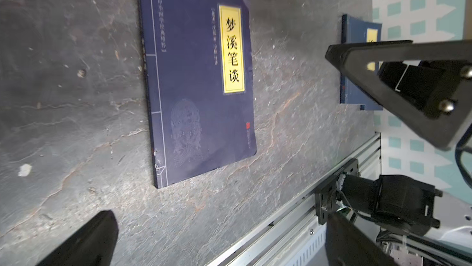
To grasp the navy book at 194,18, the jaws have to slide left.
The gripper, to aim squarely at the navy book at 194,18, must move in the image up.
The along-axis distance from the fingertips to the navy book at 194,18 works out to 0.17 m.
